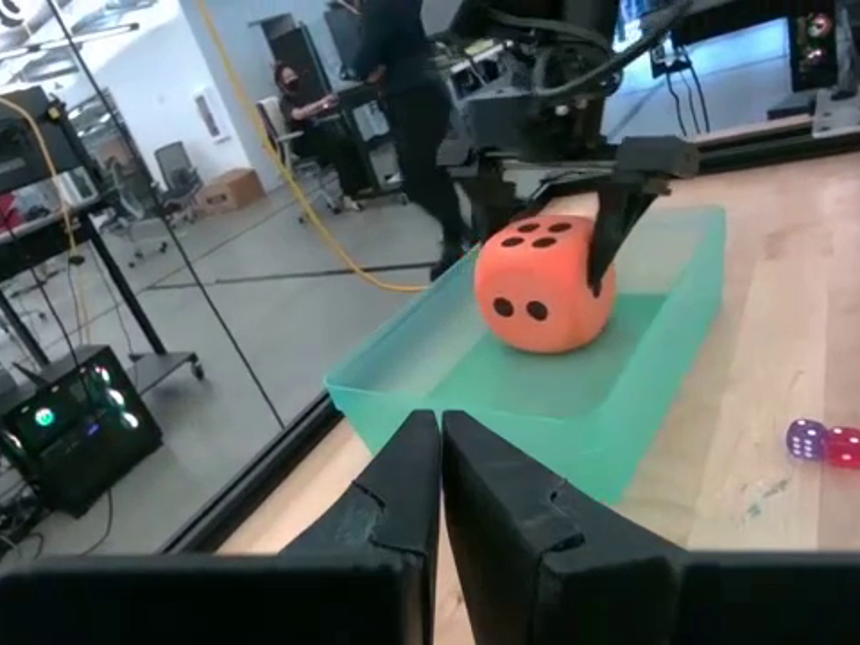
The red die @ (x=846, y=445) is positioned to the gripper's right.
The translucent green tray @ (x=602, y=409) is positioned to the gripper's right.
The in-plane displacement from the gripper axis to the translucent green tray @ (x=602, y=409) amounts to 8.5 centimetres to the right and 6.4 centimetres down.
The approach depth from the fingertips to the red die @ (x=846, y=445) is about 12.7 centimetres.
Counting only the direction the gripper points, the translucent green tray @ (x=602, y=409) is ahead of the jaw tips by 12.9 centimetres.
